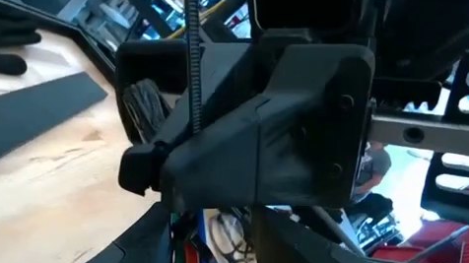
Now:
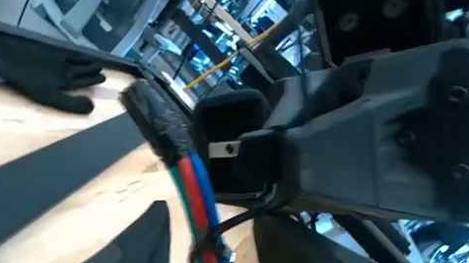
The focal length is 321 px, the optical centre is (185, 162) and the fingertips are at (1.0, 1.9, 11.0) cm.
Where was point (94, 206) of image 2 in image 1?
[25, 172]
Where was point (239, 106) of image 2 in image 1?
[164, 56]
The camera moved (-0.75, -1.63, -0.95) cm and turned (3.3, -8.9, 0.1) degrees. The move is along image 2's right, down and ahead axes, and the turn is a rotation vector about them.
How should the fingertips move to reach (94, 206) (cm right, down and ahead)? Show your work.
In image 1: (25, 172)
Lens distortion: small
With the camera's turn undone = (25, 172) rotated by (-3.3, 8.9, -0.1) degrees = (83, 190)
Disparity in y = 190 - 206 = -16 px
Pixels from centre = 190 - 162 = 28 px
Depth = (focal length · move down - pixels from centre · move ahead) / disparity = (321 · (-1.63) - 28 · (-0.95)) / (-16) = (-523.23 - (-26.6)) / (-16) = -496.63 / (-16) = 31.0 cm
Right of the camera = (x - centre x) · depth / focal length = (94 - 185) · 31.0 / 321 = -8.8 cm
Down from the camera = (y - centre y) · depth / focal length = (206 - 162) · 31.0 / 321 = 4.2 cm
From the fingertips = (right, down, depth) - fingertips = (-8.8, 4.2, 31.0) - (1.0, 1.9, 11.0) = (-9.8, 2.3, 20.0) cm
Between the fingers? no
